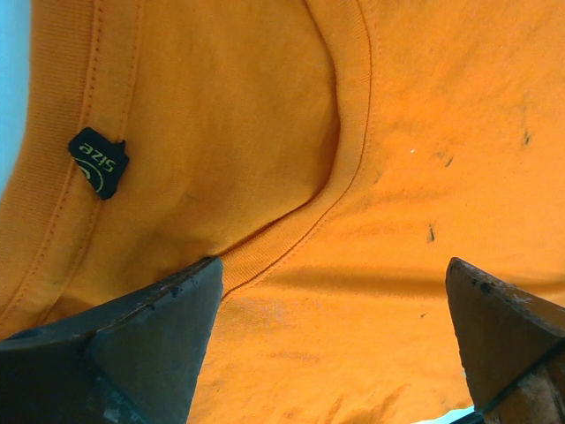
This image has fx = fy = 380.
which direction does the black size tag need to go to line up with the gripper, right or left as seen in the picture?
right

To reach the black size tag, does the orange cloth @ (453, 115) need to go left or right, judging by the image?
left

Toward the orange cloth @ (453, 115): does the black size tag go closer to the camera or farther from the camera?
farther

